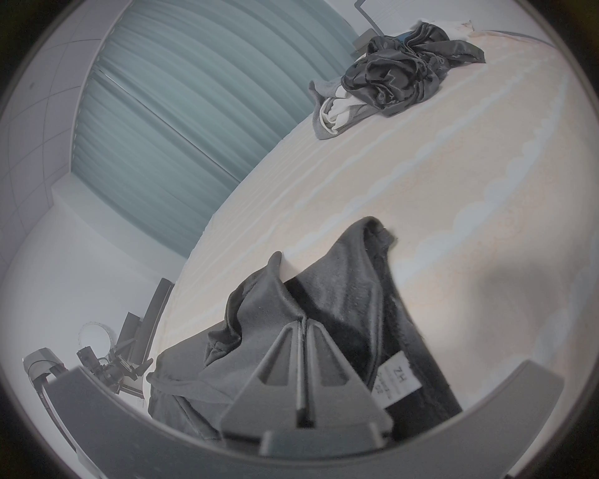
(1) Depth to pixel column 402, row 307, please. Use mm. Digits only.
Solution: 69
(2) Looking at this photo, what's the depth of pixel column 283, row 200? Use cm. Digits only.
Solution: 27.7
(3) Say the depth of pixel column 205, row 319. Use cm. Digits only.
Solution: 24.4
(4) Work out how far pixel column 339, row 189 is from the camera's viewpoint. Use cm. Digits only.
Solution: 17.3
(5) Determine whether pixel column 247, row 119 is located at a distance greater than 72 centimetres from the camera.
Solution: Yes
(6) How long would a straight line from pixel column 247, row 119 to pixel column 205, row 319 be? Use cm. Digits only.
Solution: 150.5
